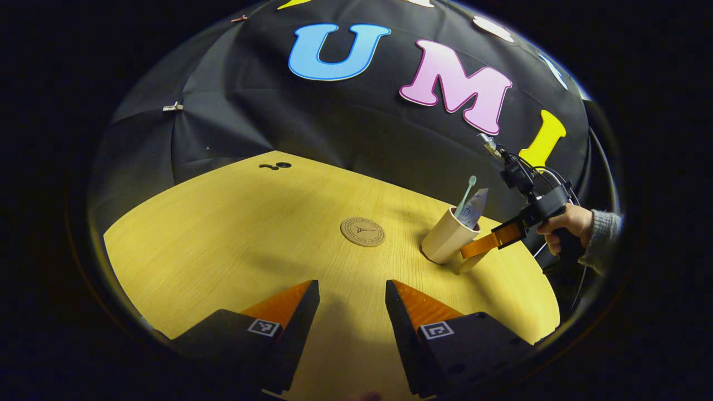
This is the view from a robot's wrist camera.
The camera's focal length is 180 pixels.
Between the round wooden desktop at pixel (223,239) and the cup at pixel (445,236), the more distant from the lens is the cup.
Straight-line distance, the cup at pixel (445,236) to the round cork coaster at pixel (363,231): 15.4 centimeters.
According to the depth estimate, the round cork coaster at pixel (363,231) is 33.7 centimeters from the camera.
